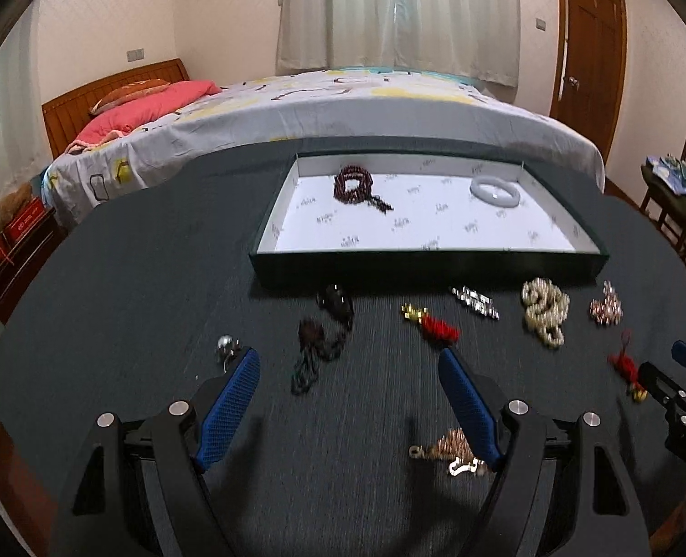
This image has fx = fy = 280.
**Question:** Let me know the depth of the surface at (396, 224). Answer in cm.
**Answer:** Somewhere near 26.8 centimeters.

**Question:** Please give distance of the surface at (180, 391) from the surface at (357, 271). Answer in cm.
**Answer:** The distance is about 15.1 centimeters.

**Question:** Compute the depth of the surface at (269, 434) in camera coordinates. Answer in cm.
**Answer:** Looks like 13.6 centimeters.

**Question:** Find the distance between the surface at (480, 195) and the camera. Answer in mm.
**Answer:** Maybe 303 millimeters.

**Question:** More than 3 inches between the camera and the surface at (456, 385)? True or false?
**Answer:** True

